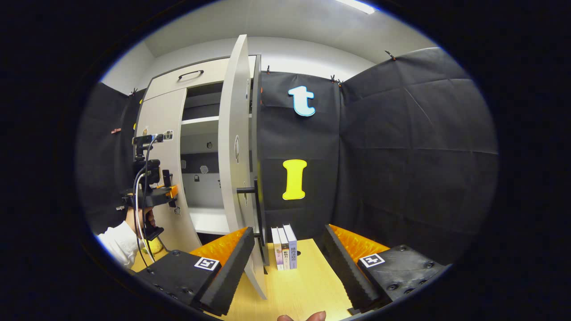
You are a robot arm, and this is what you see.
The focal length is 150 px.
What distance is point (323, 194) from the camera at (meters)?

Close to 0.906m.

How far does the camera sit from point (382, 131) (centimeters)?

57.4cm from the camera.

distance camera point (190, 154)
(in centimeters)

It's about 60.6cm away.

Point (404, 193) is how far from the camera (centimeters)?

Somewhere near 45.7cm.

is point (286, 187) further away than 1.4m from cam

nope

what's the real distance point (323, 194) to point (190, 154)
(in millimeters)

My estimate is 840mm.

